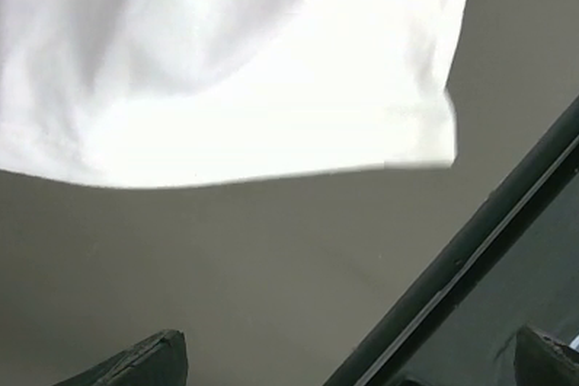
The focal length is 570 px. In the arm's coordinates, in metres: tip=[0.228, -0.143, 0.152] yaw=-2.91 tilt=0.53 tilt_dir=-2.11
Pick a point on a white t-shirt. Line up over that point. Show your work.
White t-shirt: pixel (192, 51)
Spot straight below the gripper: (240, 181)
Gap right in the image ≈ -0.017 m
Gap up in the image ≈ 0.060 m
Image right, in the arm's axes = (cos(yaw), sin(yaw)) = (cos(-2.91), sin(-2.91)) = (-0.973, -0.230)
Image up, in the arm's axes = (-sin(yaw), cos(yaw)) = (0.230, -0.973)
Move = gap right × image right + gap up × image up = -0.017 × (-0.973, -0.230) + 0.060 × (0.230, -0.973) = (0.030, -0.054) m
Goal = tip + move = (0.228, -0.143) + (0.030, -0.054) = (0.258, -0.197) m
Distance to move = √(0.030² + (-0.054)²) = 0.062 m
Lined up before moving (within 0.02 m)? 0.062 ≥ 0.02, so no
